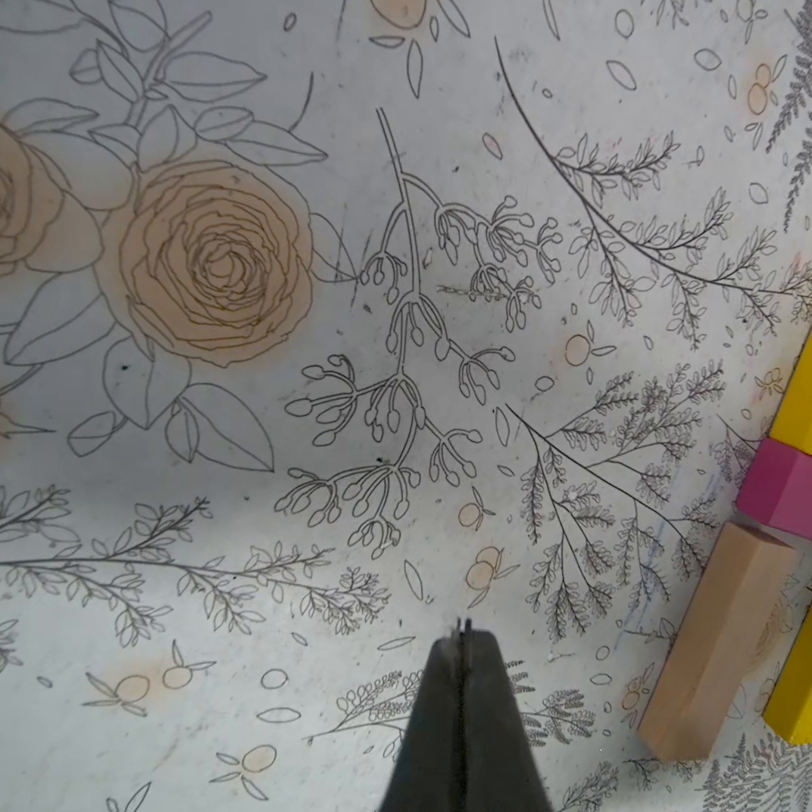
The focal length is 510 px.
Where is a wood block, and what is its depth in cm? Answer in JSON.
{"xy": [747, 569], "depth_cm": 19.7}
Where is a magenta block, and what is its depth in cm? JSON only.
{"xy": [803, 498], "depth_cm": 19.9}
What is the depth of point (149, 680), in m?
0.118
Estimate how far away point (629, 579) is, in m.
0.189
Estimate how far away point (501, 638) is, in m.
0.166
